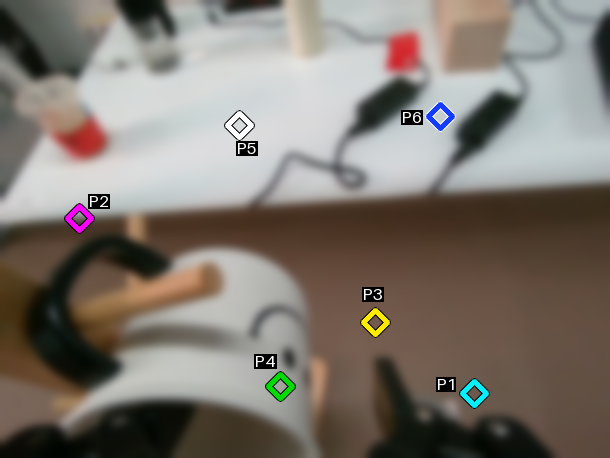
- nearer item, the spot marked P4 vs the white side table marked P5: spot marked P4
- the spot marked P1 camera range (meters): 0.373
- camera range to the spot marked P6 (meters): 0.609
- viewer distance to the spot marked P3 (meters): 0.427
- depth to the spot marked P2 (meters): 0.587
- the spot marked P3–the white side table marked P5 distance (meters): 0.426
